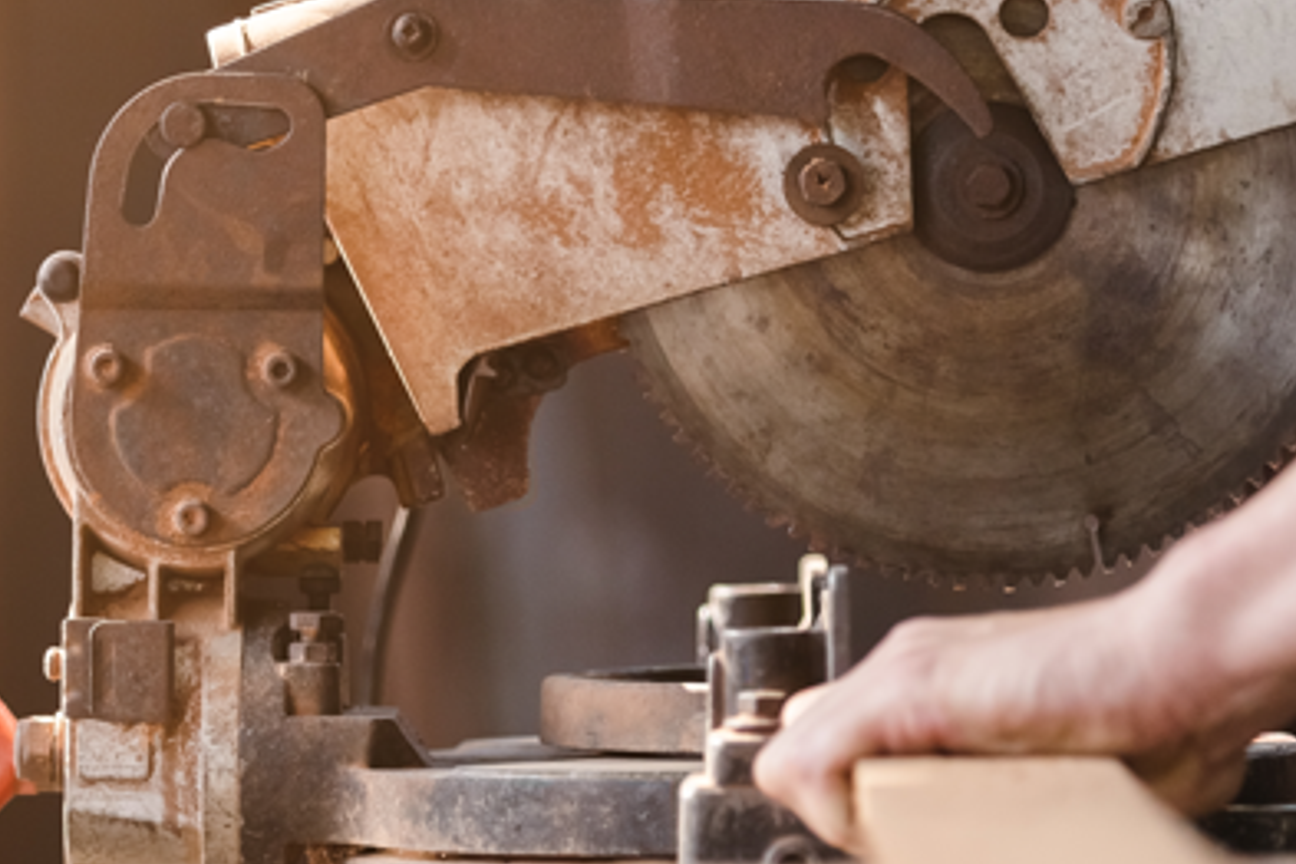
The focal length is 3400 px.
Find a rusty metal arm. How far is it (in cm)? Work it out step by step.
Position in the image: (611, 51)
Endpoints: (229, 64), (974, 84)
Size in pixels = sqrt((974 - 229)^2 + (84 - 64)^2) = 745 px
Actual size: about 26.1 cm
Distance = focal length * actual size / size in pixels = 3400 * 26.1 / 745 = 119.1 cm
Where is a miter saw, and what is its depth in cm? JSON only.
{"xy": [799, 232], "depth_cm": 119.2}
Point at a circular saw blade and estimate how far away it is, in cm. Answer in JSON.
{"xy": [1040, 367], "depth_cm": 119.1}
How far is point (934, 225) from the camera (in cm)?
119.4
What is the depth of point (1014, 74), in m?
1.192
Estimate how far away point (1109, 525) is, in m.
1.197
